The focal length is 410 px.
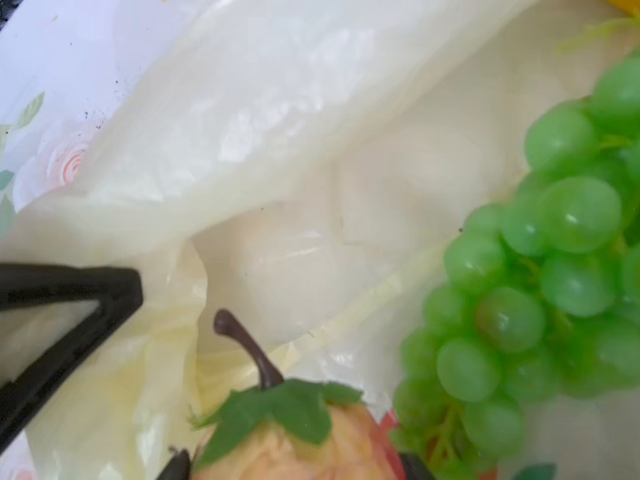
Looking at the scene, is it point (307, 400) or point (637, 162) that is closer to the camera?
point (307, 400)

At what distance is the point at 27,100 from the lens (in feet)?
0.958

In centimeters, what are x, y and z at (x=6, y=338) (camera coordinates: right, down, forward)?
(-10.0, 2.9, 12.2)

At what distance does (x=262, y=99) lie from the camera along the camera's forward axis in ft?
0.311

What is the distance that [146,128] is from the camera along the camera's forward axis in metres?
0.101

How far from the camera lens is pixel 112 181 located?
10.5cm

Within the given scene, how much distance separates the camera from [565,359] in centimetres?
12.1

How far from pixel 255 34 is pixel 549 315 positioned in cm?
10.8

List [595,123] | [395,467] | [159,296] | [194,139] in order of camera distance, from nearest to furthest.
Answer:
[395,467]
[194,139]
[595,123]
[159,296]

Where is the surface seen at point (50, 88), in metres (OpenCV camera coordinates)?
(-0.200, -0.105, 0.288)

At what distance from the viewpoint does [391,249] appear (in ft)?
0.587

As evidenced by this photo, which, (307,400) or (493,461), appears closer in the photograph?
(307,400)

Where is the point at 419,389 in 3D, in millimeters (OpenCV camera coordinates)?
(34, 49, 143)

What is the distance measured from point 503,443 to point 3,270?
15.6 centimetres

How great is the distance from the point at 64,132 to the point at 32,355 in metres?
0.194

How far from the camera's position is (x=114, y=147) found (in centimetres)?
10.4

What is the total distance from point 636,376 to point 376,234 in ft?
0.322

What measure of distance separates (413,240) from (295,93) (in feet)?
0.331

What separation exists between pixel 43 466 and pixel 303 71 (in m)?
0.134

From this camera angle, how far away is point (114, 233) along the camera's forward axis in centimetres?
11.6

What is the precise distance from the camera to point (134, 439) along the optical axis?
0.419 ft

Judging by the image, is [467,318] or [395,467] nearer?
[395,467]

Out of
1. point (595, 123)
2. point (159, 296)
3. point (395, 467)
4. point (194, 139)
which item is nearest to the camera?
point (395, 467)
